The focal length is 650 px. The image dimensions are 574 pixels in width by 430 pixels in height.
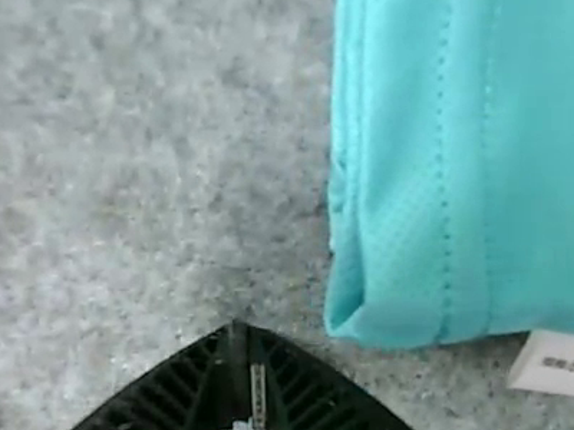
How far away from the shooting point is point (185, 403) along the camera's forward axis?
104 mm

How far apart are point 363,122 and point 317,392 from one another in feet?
0.14

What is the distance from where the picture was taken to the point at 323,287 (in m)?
0.12

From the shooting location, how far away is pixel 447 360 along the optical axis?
125 millimetres

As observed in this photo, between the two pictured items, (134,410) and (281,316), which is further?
(281,316)

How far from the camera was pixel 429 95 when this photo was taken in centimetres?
10.4

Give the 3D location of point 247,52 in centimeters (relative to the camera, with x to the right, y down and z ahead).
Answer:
(-0.6, -2.6, 10.6)

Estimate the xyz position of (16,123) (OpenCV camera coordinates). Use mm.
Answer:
(-45, -15, 109)

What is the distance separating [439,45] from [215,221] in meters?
0.05

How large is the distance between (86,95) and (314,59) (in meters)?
0.04

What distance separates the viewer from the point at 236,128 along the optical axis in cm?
11.0

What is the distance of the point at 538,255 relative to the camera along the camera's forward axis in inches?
4.33

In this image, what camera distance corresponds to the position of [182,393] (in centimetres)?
10.5

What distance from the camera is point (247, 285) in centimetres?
12.0

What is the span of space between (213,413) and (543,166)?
0.07 meters

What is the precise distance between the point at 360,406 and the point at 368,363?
0.082ft

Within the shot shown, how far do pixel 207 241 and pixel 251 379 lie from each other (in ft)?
0.08

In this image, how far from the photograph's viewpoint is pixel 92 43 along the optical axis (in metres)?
0.10

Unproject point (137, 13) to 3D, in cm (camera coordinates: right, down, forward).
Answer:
(-2.4, -3.2, 10.3)

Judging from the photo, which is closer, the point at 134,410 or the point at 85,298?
the point at 134,410
